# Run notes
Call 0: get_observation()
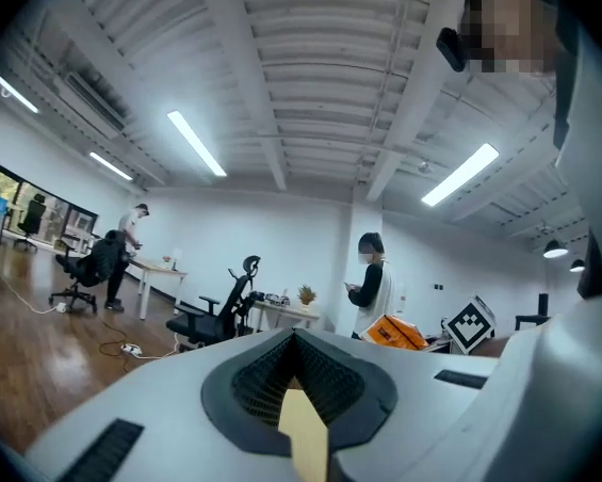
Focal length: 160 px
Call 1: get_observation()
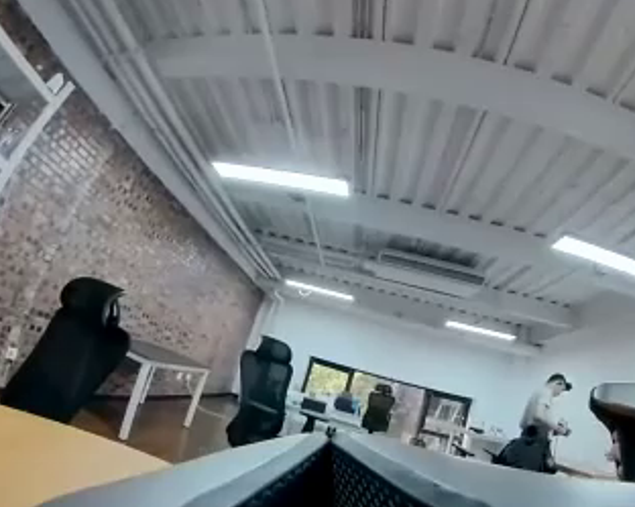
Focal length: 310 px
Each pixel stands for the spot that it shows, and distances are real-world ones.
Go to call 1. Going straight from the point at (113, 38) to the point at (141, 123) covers 0.9 metres.
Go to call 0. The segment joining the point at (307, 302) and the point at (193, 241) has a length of 2.6 metres.
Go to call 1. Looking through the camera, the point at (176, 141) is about 2.5 metres away.
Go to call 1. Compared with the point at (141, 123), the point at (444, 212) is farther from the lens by 0.5 metres.
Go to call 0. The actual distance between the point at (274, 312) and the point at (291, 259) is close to 0.9 metres.
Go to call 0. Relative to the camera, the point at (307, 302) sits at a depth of 1.7 metres.
